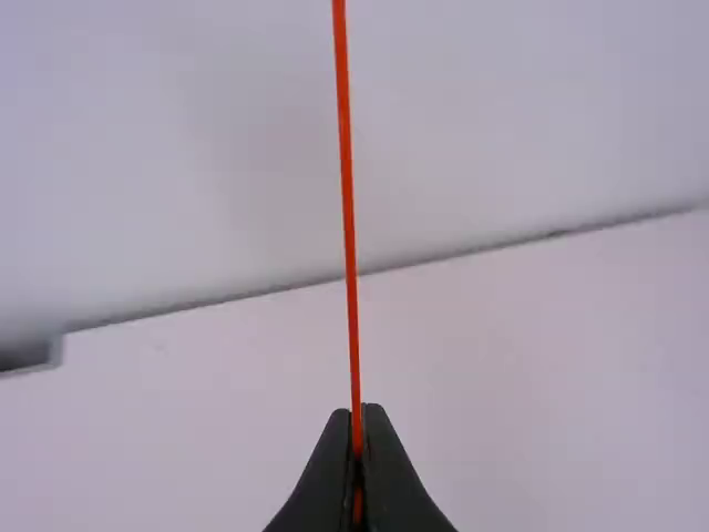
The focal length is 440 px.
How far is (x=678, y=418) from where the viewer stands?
39.8cm

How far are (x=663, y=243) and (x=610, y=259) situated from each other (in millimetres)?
89

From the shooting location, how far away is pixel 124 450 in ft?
1.084

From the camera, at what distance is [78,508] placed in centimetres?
30.5

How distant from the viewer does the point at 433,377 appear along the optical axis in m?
0.397

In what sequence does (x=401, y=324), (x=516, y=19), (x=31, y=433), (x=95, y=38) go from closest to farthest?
(x=95, y=38)
(x=516, y=19)
(x=31, y=433)
(x=401, y=324)

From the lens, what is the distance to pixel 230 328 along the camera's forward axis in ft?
1.325

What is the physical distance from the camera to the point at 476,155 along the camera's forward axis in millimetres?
393

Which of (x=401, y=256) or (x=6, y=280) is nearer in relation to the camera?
(x=6, y=280)

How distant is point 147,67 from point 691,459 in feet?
1.700

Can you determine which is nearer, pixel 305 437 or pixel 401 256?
pixel 305 437

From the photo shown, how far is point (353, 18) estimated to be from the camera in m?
0.267

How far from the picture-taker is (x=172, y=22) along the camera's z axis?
24.0 centimetres

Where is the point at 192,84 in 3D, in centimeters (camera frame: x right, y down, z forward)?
(-10.2, -11.6, 26.9)

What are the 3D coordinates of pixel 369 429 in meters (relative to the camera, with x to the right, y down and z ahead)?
(0.002, 0.029, 0.079)

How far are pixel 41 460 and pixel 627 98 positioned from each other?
1.880 feet

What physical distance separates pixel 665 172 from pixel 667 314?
0.562ft
